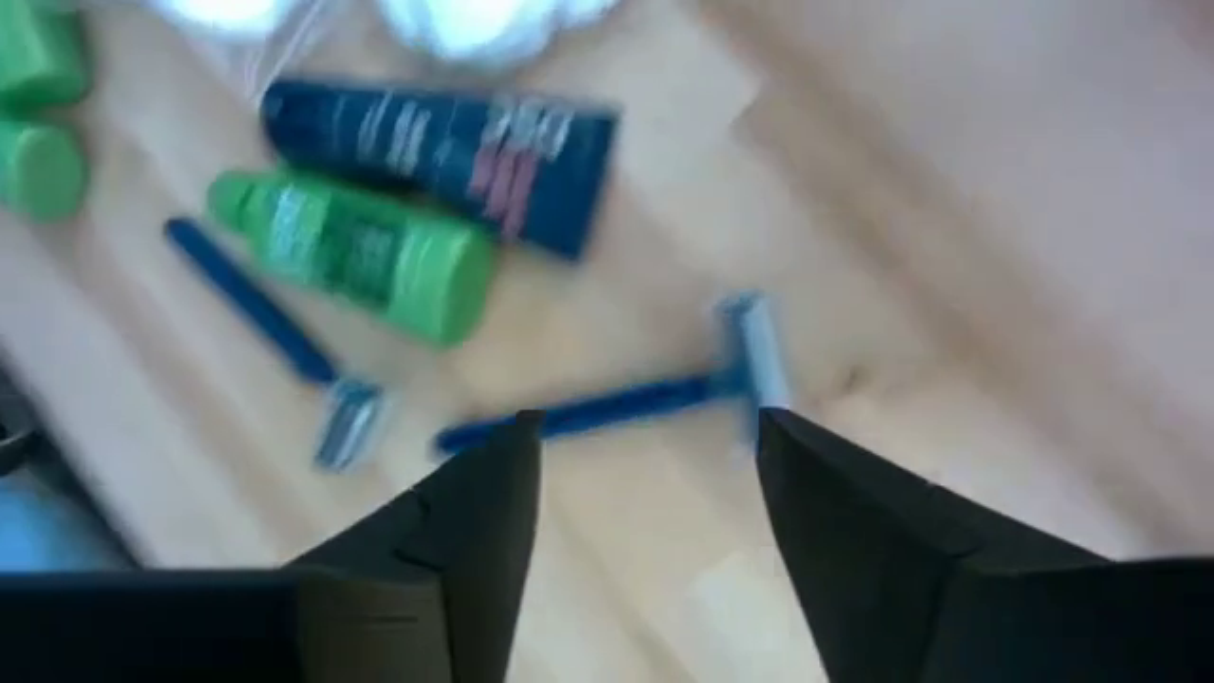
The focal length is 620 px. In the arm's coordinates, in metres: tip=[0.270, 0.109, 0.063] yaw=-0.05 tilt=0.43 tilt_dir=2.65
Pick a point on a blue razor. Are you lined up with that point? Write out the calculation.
Blue razor: pixel (617, 395)
Where the gripper would land: (738, 365)
Error right in the picture ≈ -0.035 m
Error up in the picture ≈ -0.012 m
Picture right, in the arm's axes = (cos(yaw), sin(yaw)) = (cos(-0.05), sin(-0.05)) = (0.999, -0.050)
Picture up, in the arm's axes = (-sin(yaw), cos(yaw)) = (0.050, 0.999)
Move = error right · picture right + error up · picture up = -0.035 · (0.999, -0.050) + (-0.012) · (0.050, 0.999) = (-0.036, -0.010) m
Target = tip + move = (0.270, 0.109) + (-0.036, -0.010) = (0.234, 0.099) m
Length of the move = √((-0.036)² + (-0.010)²) = 0.037 m
Lined up (within 0.02 m)? 0.037 ≥ 0.02, so no
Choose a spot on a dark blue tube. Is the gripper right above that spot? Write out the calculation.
Dark blue tube: pixel (446, 137)
Where the gripper would land: (738, 365)
Error right in the picture ≈ -0.079 m
Error up in the picture ≈ 0.062 m
Picture right, in the arm's axes = (cos(yaw), sin(yaw)) = (cos(-0.05), sin(-0.05)) = (0.999, -0.050)
Picture up, in the arm's axes = (-sin(yaw), cos(yaw)) = (0.050, 0.999)
Move = error right · picture right + error up · picture up = -0.079 · (0.999, -0.050) + 0.062 · (0.050, 0.999) = (-0.076, 0.066) m
Target = tip + move = (0.270, 0.109) + (-0.076, 0.066) = (0.194, 0.175) m
Length of the move = √((-0.076)² + 0.066²) = 0.101 m
Lined up (within 0.02 m)? 0.101 ≥ 0.02, so no
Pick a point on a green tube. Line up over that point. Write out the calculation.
Green tube: pixel (361, 247)
Where the gripper would land: (738, 365)
Error right in the picture ≈ -0.104 m
Error up in the picture ≈ 0.032 m
Picture right, in the arm's axes = (cos(yaw), sin(yaw)) = (cos(-0.05), sin(-0.05)) = (0.999, -0.050)
Picture up, in the arm's axes = (-sin(yaw), cos(yaw)) = (0.050, 0.999)
Move = error right · picture right + error up · picture up = -0.104 · (0.999, -0.050) + 0.032 · (0.050, 0.999) = (-0.102, 0.037) m
Target = tip + move = (0.270, 0.109) + (-0.102, 0.037) = (0.168, 0.146) m
Length of the move = √((-0.102)² + 0.037²) = 0.109 m
Lined up before moving (within 0.02 m)? 0.109 ≥ 0.02, so no
